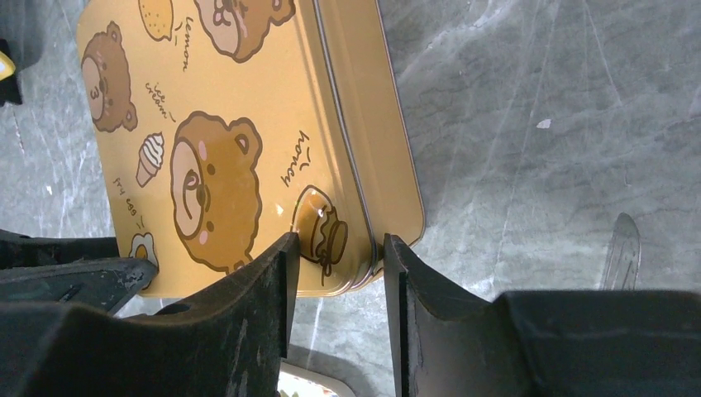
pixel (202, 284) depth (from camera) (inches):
7.5
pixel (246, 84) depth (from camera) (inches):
6.0
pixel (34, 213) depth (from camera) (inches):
17.8
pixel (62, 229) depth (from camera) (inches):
16.5
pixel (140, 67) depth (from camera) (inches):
7.6
